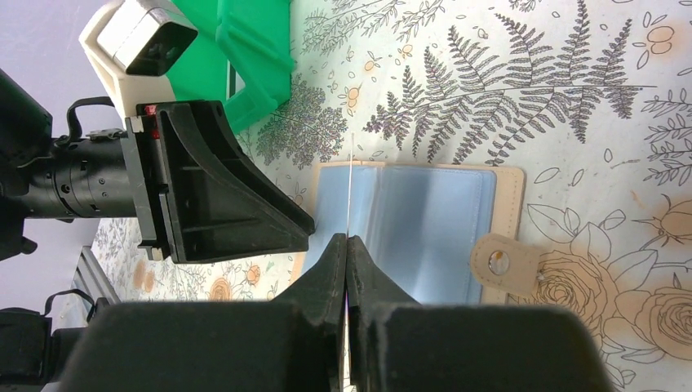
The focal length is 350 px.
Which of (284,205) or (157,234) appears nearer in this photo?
(157,234)

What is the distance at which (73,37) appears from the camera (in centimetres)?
60.4

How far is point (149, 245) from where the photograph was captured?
0.706 ft

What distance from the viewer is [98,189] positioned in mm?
222

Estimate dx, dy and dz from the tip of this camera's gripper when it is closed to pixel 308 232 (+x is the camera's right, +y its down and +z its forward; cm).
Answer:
(-3.0, 0.5, 11.1)

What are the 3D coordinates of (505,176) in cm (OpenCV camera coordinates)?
(8.3, -1.2, 18.7)

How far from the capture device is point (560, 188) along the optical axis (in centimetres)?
16.9

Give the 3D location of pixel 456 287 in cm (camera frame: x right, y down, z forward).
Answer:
(5.8, 4.8, 19.2)

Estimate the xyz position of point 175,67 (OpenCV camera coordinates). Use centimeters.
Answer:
(-17.7, -13.5, 35.7)

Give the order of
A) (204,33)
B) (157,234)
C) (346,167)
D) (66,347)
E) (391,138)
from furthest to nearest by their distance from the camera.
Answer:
(66,347) > (204,33) > (346,167) > (391,138) > (157,234)

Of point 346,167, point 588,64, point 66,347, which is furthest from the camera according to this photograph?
point 66,347

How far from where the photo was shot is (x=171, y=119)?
199mm

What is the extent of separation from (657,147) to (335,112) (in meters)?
0.203

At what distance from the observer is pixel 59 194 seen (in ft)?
0.740

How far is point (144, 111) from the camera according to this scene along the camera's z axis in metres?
0.211

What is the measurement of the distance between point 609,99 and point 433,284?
12.6cm

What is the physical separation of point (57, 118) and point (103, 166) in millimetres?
547

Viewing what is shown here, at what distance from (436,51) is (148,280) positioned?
441 millimetres

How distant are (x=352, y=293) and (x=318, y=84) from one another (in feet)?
0.841

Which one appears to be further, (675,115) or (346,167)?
(346,167)

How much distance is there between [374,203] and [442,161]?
0.053 metres

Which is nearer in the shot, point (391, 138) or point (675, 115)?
point (675, 115)

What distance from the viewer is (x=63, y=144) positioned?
22.9cm

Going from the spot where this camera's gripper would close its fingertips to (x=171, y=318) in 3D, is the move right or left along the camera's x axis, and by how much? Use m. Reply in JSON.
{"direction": "left", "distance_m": 0.016}

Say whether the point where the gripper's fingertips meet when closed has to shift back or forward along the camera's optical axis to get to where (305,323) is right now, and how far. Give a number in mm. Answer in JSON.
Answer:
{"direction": "back", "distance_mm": 109}

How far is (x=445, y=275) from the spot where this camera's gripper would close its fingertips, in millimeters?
76

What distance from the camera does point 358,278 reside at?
9.5cm
